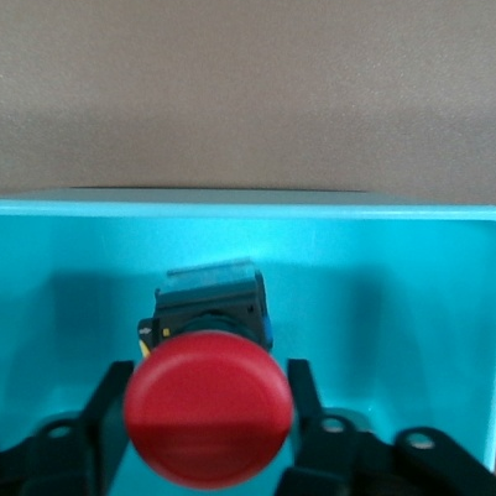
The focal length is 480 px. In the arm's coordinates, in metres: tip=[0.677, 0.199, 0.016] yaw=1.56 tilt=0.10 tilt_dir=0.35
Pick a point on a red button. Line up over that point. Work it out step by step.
Red button: at (209, 422)
Where the gripper would land: (213, 348)
Gap right in the image ≈ 0.002 m
Gap up in the image ≈ 0.021 m, ignoring height (the point only appears below the landing spot because of the viewpoint)
Image right, in the arm's axes = (cos(yaw), sin(yaw)) = (cos(1.56), sin(1.56)) = (0.011, 1.000)
Image up, in the arm's axes = (-sin(yaw), cos(yaw)) = (-1.000, 0.011)
Move = gap right × image right + gap up × image up = 0.002 × (0.011, 1.000) + 0.021 × (-1.000, 0.011) = (-0.021, 0.002) m
Target = tip + move = (0.677, 0.199) + (-0.021, 0.002) = (0.656, 0.201) m
Distance to move = √((-0.021)² + 0.002²) = 0.021 m
Already lined up (within 0.02 m)? 0.021 ≥ 0.02, so no
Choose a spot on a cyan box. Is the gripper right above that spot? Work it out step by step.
Cyan box: at (436, 298)
Where the gripper would land: (213, 348)
Gap right in the image ≈ 0.072 m
Gap up in the image ≈ 0.034 m
Image right, in the arm's axes = (cos(yaw), sin(yaw)) = (cos(1.56), sin(1.56)) = (0.011, 1.000)
Image up, in the arm's axes = (-sin(yaw), cos(yaw)) = (-1.000, 0.011)
Move = gap right × image right + gap up × image up = 0.072 × (0.011, 1.000) + 0.034 × (-1.000, 0.011) = (-0.033, 0.072) m
Target = tip + move = (0.677, 0.199) + (-0.033, 0.072) = (0.644, 0.271) m
Distance to move = √((-0.033)² + 0.072²) = 0.079 m
Lined up (within 0.02 m)? 0.079 ≥ 0.02, so no
